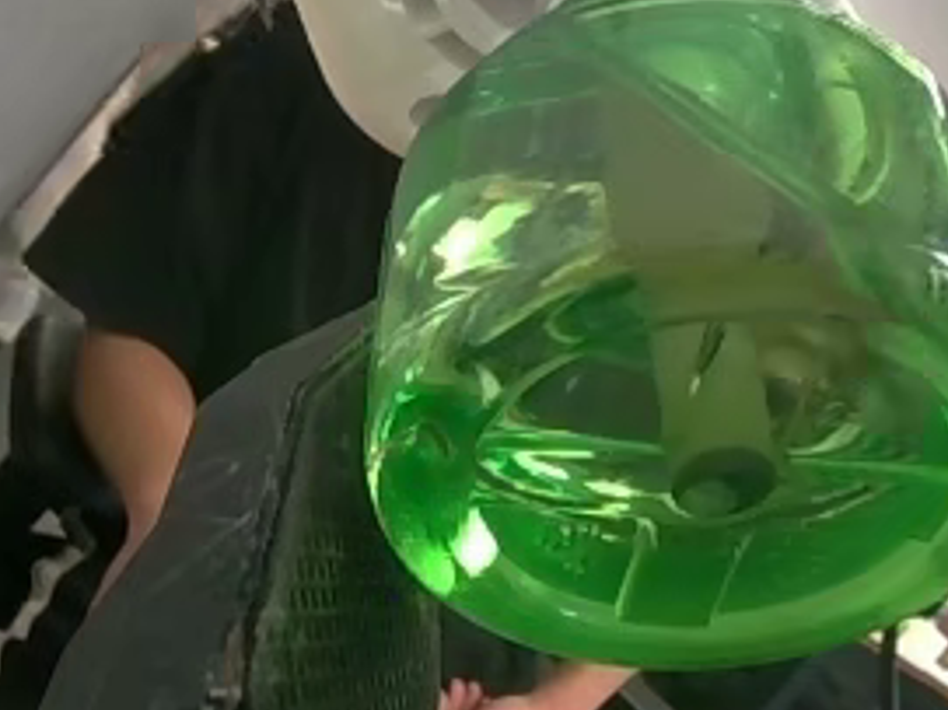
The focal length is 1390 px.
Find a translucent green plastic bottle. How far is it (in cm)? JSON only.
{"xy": [715, 400], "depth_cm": 8.5}
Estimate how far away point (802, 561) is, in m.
0.091
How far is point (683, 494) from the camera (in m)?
0.088
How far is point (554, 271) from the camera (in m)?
0.082
